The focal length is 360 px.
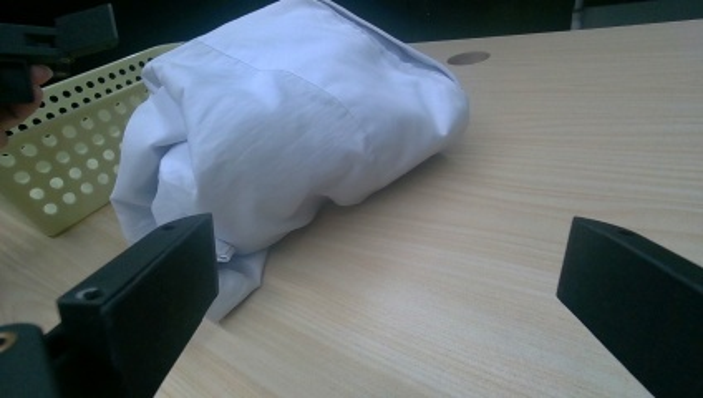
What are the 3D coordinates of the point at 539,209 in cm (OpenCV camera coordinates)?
(10.1, 0.6, 19.3)

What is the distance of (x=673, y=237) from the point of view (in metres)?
0.158

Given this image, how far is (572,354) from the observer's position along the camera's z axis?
0.426 feet

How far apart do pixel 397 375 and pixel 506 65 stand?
1.111 ft

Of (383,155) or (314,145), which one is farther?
(383,155)

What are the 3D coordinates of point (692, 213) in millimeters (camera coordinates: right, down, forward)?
(158, 7, 166)

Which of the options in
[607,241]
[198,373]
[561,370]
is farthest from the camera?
[198,373]

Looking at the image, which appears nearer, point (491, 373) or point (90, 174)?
point (491, 373)

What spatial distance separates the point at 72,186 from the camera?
29.9 centimetres

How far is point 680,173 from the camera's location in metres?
0.188

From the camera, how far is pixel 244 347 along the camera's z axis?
0.551 feet

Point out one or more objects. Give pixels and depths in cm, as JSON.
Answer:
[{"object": "basket", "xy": [57, 150], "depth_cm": 28.6}, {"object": "shirt", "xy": [290, 125], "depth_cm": 17.9}]

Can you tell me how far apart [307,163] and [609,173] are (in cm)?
16.9

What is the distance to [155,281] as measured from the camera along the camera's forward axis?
64 mm

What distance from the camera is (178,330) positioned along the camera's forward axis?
0.236 ft

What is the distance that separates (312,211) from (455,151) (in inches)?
4.52

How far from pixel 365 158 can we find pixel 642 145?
167 millimetres

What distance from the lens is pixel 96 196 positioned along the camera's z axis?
1.045 ft
